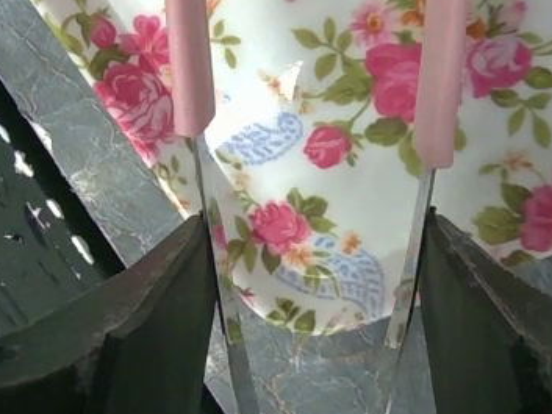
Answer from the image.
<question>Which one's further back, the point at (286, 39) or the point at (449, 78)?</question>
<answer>I think the point at (286, 39).</answer>
